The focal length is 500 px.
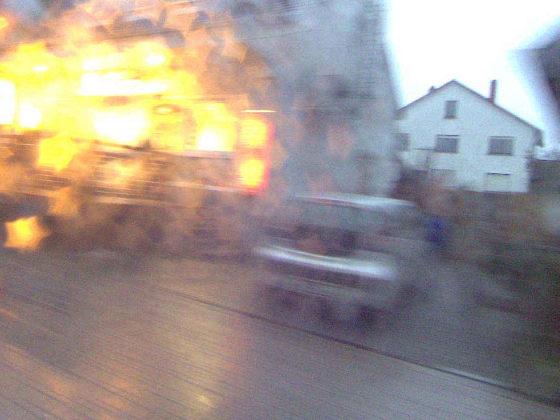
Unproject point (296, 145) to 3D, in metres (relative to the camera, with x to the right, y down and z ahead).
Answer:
(0.34, -1.34, 10.71)

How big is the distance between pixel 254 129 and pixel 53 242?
169 inches

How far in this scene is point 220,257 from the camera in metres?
8.90

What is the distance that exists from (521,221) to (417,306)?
4506mm

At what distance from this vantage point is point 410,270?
6.03 m

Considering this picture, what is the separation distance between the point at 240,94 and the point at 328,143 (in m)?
2.95

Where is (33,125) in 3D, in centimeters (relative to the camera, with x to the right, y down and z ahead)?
(-732, -241, 1425)

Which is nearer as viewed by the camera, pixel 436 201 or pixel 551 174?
pixel 436 201

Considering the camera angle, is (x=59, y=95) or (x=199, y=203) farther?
(x=59, y=95)

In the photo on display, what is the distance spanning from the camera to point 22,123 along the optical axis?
45.6ft

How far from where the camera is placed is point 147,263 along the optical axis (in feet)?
27.0

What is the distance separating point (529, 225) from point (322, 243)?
6158 millimetres

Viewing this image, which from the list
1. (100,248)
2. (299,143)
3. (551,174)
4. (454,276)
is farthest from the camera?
(551,174)

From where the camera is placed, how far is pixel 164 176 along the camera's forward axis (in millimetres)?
9018

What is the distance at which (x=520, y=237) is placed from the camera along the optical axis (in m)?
10.3

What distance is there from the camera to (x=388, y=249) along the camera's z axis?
225 inches

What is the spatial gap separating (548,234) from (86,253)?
28.6 ft

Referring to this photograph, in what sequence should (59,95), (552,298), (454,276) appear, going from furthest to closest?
(59,95), (454,276), (552,298)

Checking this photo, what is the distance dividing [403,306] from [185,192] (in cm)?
546

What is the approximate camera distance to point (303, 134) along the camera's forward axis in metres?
10.9

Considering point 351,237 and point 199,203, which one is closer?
point 351,237

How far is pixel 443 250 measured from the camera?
14355mm

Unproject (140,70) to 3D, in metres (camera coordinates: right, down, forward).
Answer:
(-3.27, -3.15, 11.34)
